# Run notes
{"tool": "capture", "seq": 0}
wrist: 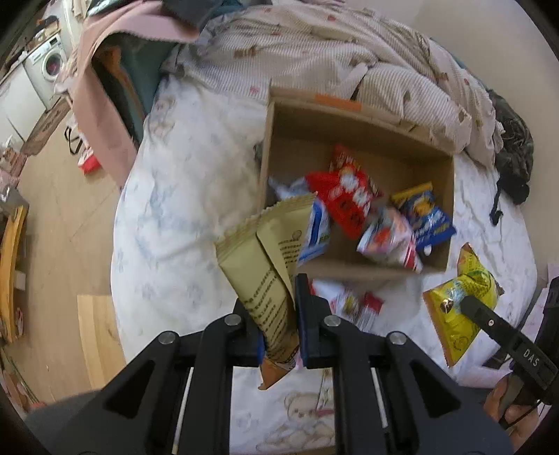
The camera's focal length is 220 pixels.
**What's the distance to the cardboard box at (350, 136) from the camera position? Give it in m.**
approximately 0.275 meters

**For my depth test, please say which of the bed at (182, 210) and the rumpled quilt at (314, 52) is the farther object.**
the rumpled quilt

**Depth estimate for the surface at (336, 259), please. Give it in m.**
approximately 0.307 meters

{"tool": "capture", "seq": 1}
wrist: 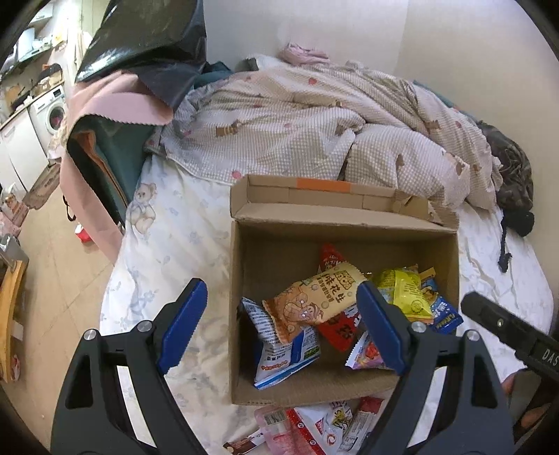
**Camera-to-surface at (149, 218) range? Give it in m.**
approximately 0.377 meters

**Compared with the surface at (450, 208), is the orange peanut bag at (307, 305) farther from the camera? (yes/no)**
no

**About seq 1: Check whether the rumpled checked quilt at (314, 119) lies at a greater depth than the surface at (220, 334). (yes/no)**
yes

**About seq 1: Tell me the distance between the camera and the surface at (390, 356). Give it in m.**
approximately 0.064 meters

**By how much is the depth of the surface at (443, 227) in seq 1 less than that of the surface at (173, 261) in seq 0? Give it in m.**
0.058 meters

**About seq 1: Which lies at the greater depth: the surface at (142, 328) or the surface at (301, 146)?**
the surface at (301, 146)

